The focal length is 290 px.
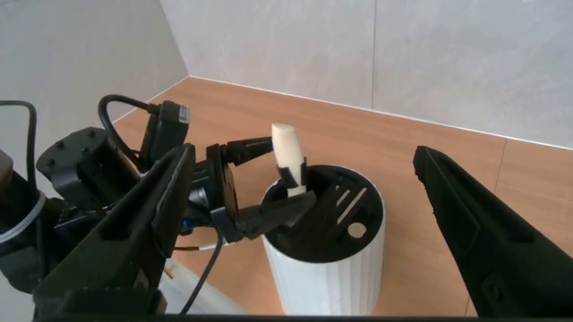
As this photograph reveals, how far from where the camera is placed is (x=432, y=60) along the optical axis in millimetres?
599

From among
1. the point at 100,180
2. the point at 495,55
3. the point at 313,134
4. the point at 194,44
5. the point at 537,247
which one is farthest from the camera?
the point at 194,44

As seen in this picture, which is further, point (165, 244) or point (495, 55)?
point (495, 55)

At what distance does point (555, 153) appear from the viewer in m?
0.558

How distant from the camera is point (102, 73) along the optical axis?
36.28 inches

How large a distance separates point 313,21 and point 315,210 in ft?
1.736

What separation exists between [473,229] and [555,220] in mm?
528

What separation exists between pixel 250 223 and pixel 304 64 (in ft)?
2.005

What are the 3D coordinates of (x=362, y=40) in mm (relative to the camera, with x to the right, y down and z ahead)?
(177, -271, 663)

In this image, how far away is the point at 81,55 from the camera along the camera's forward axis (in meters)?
0.865

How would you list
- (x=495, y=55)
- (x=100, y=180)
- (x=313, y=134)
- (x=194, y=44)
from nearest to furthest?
(x=100, y=180) < (x=495, y=55) < (x=313, y=134) < (x=194, y=44)

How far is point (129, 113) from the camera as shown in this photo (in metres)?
1.019

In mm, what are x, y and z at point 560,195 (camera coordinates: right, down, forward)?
(468, 62, 489)

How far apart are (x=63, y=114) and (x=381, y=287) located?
97.4 cm

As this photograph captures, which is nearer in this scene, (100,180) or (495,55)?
(100,180)

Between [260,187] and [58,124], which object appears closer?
[260,187]

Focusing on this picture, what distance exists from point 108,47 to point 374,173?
889 mm

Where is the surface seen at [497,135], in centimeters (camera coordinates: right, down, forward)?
(45.4, -5.1, 61.6)

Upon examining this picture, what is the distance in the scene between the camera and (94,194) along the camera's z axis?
0.277 m

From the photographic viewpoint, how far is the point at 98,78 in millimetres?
916

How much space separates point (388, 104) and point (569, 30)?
0.340 m

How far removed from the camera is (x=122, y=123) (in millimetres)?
1009

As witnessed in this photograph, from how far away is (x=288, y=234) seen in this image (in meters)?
0.339
